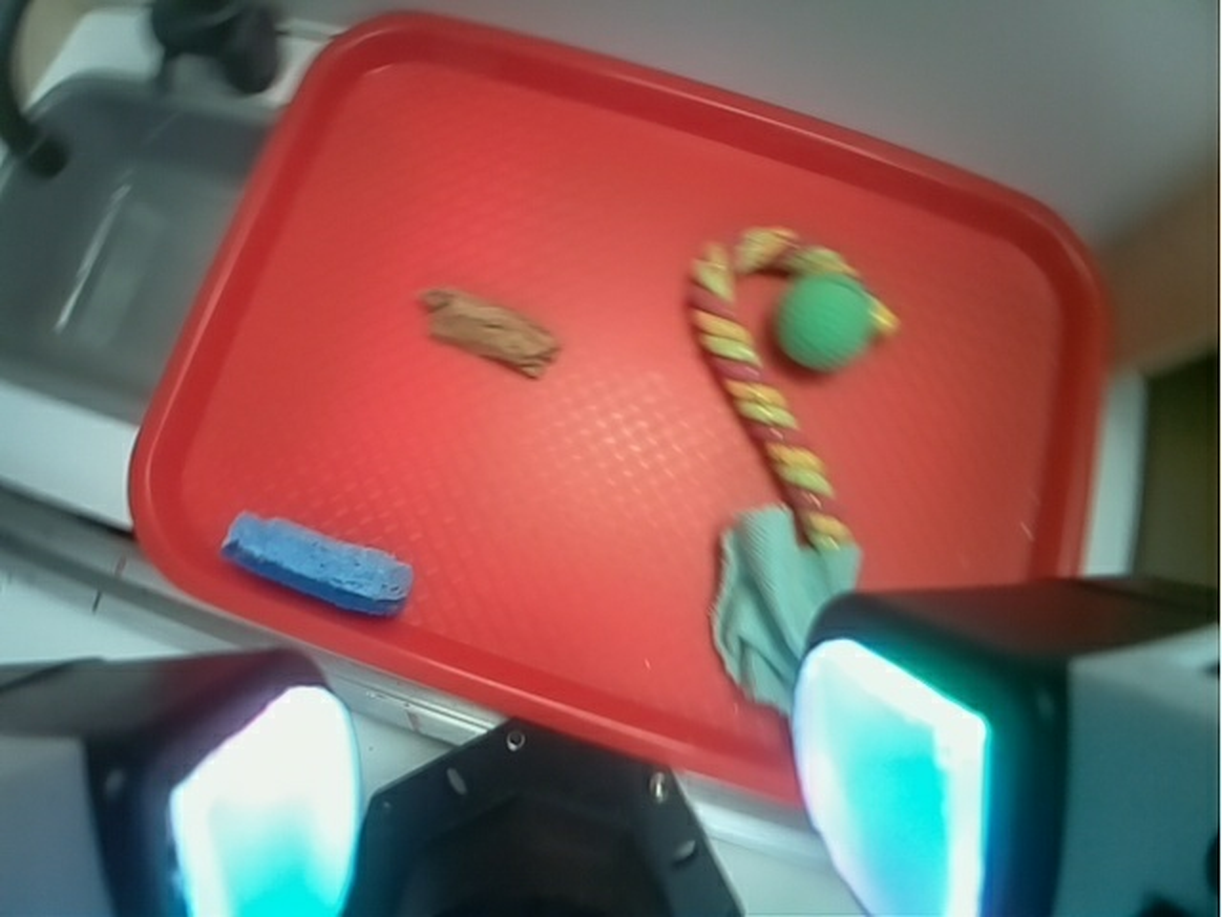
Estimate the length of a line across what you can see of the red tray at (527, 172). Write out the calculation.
Physical size: about 40.4 cm
Edge pixels: (212, 266), (1077, 555)
Size in the image = sqrt((1077 - 212)^2 + (555 - 266)^2) = 912 px
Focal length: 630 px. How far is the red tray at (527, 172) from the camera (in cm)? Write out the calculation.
Depth = focal length * physical size / size in the image = 630 * 40.4 / 912 = 27.9 cm
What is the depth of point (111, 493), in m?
0.27
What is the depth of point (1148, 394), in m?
0.29
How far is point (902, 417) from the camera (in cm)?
28.5
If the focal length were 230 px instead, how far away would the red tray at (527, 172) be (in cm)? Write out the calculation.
Depth = focal length * physical size / size in the image = 230 * 40.4 / 912 = 10.2 cm
